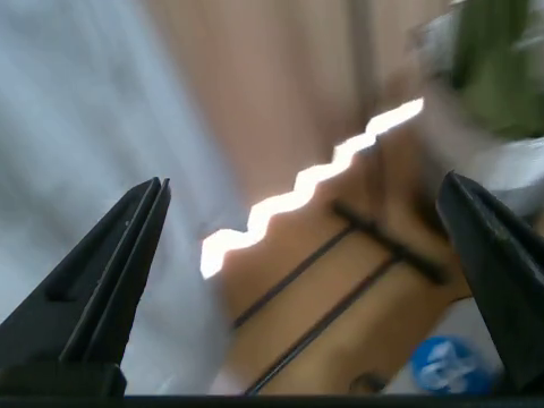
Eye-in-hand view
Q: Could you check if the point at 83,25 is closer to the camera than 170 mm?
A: No.
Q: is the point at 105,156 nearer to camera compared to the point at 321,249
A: Yes.
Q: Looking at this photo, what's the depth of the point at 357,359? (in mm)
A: About 819 mm.
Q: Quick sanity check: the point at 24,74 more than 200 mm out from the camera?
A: Yes.
